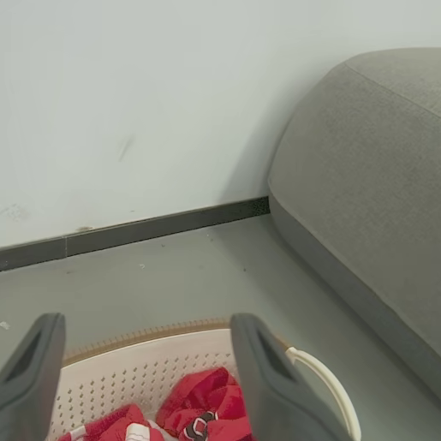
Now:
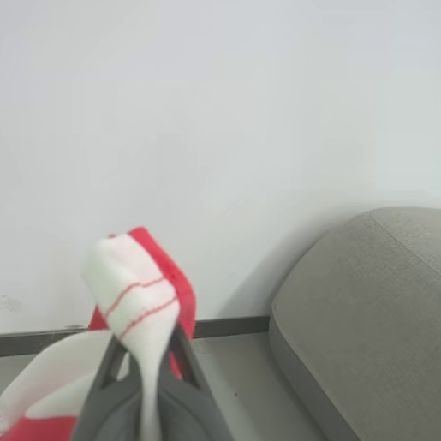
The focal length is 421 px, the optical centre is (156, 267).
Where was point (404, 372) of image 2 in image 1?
[388, 202]
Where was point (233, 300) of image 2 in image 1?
[231, 184]
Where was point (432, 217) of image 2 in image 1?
[406, 52]
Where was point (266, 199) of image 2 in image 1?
[239, 68]
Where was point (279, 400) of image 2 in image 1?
[288, 267]
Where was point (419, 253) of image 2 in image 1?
[391, 86]
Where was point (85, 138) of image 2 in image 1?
[47, 32]
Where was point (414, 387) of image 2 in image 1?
[399, 213]
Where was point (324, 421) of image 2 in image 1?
[330, 274]
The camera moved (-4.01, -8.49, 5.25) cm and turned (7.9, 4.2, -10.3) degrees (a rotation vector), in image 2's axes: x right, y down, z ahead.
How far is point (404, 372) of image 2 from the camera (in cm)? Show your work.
Match in image 1: (388, 202)
Lens distortion: small
Corrected for the turn = (388, 202) rotated by (-7.9, -4.2, 10.3) degrees = (351, 299)
Shift in y = 299 - 372 = -73 px
Pixels from centre = 299 - 267 = 32 px
Depth = (focal length * move down - pixels from centre * move ahead) / shift = (421 * (-8.49) - 32 * 5.25) / (-73) = (-3574.29 - 168) / (-73) = -3742.29 / (-73) = 51.3 cm
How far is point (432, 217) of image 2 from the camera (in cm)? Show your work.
Match in image 1: (406, 52)
Lens distortion: too large to triangulate
Estimated depth ≈ 58.8 cm
